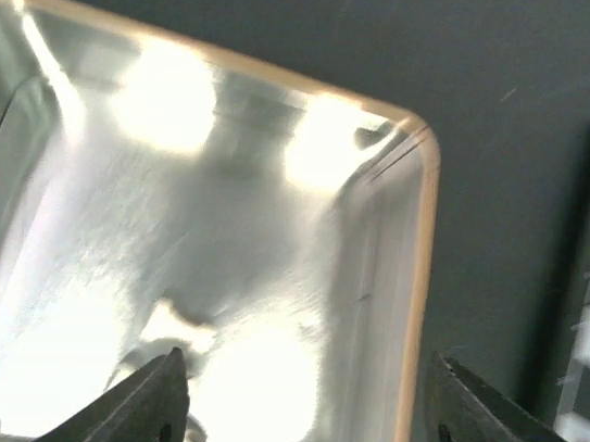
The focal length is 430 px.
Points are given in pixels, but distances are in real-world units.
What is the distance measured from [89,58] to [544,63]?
286 millimetres

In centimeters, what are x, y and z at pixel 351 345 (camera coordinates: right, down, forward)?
(2.8, 6.2, 20.8)

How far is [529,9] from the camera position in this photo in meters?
0.302

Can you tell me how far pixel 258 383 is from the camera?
193mm

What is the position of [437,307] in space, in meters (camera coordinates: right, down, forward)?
(0.077, 0.047, 0.227)

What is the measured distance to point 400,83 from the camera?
25.7 centimetres

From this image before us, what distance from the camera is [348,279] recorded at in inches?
8.52

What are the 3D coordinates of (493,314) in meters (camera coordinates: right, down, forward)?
(0.112, 0.052, 0.234)

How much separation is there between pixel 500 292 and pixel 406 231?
0.095m

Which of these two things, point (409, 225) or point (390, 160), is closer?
point (409, 225)

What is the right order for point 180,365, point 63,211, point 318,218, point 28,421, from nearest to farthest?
1. point 180,365
2. point 28,421
3. point 63,211
4. point 318,218

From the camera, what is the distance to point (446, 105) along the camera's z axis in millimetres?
261

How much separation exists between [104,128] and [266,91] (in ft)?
0.269

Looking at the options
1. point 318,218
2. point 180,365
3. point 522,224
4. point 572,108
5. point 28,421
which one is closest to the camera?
point 180,365

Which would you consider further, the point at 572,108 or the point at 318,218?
the point at 572,108

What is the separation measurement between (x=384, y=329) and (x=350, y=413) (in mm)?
47

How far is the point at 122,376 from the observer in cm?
17.8

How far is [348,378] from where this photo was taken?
0.203 metres

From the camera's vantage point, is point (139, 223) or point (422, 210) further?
point (139, 223)

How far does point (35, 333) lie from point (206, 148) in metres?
0.112

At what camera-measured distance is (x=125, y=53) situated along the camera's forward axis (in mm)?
174

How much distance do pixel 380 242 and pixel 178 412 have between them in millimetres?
147

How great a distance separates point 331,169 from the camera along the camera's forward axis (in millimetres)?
228
